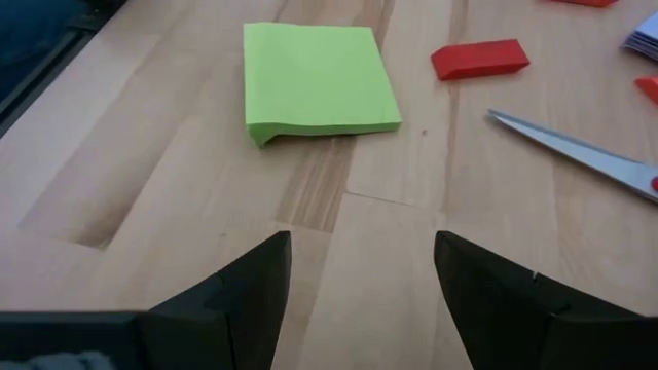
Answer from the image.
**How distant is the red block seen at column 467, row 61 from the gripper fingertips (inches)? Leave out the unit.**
5.2

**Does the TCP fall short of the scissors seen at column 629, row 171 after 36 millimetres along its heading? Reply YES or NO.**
YES

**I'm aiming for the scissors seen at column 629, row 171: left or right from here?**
right

